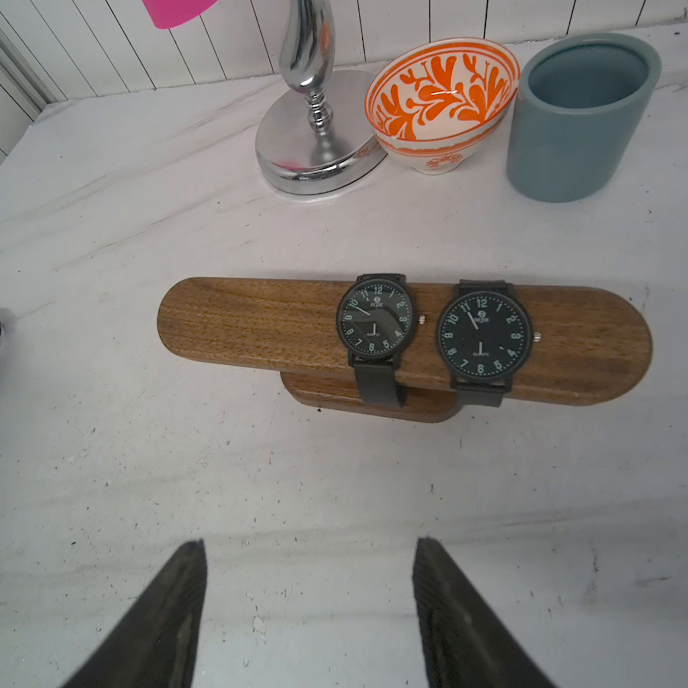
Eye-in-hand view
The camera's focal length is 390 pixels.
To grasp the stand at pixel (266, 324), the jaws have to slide left.
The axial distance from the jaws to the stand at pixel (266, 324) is 6 inches.
